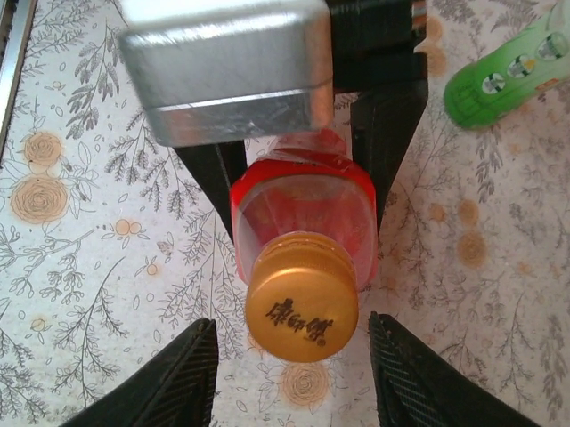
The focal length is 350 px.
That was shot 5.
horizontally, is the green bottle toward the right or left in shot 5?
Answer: Right.
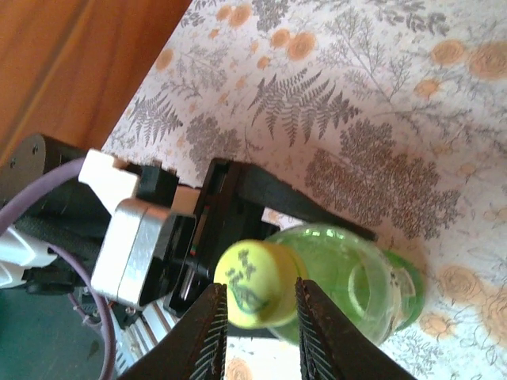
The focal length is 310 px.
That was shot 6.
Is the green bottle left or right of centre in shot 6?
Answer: Right.
